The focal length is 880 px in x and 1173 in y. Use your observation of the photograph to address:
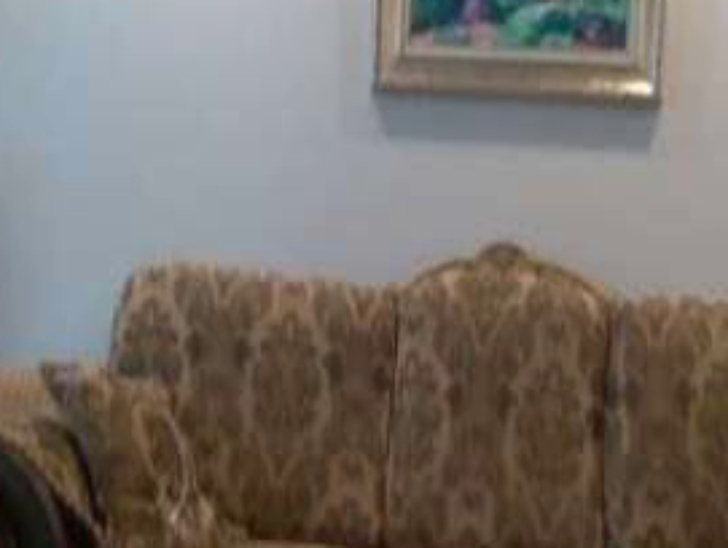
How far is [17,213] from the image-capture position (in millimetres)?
2622

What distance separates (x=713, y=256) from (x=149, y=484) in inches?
60.47

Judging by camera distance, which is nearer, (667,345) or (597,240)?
(667,345)

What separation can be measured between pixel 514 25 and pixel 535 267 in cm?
52.7

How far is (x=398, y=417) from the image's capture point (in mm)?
2120

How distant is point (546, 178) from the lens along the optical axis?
2.424 meters

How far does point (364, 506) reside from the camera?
2067 mm

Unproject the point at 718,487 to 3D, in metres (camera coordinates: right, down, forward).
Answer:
(0.819, 0.368, 1.951)

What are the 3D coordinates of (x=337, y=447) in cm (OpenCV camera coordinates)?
(-6.7, 31.7, 211.0)

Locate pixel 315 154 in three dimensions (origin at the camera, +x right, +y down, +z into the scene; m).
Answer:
(-0.136, -0.247, 2.511)

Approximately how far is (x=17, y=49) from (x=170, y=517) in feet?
4.404

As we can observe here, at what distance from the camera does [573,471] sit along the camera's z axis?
6.673 ft

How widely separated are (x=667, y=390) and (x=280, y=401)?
93.3cm

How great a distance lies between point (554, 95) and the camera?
7.952 ft

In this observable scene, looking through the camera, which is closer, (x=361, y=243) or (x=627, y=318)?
(x=627, y=318)

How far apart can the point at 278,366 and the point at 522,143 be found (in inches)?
32.67

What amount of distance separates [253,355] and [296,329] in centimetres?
11.8

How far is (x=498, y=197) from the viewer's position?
244.0cm

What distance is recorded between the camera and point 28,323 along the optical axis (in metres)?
2.599

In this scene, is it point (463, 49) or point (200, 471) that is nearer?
point (200, 471)

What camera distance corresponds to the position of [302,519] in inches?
81.35
